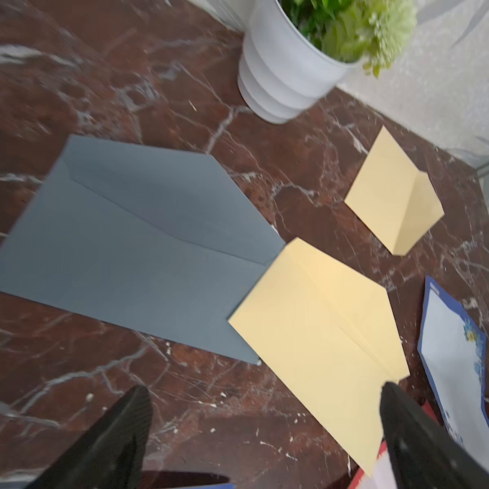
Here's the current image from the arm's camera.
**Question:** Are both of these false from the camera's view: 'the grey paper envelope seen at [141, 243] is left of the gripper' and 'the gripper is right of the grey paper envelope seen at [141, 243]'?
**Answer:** no

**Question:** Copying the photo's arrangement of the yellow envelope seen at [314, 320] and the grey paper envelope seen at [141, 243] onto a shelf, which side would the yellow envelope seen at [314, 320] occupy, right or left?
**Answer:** right

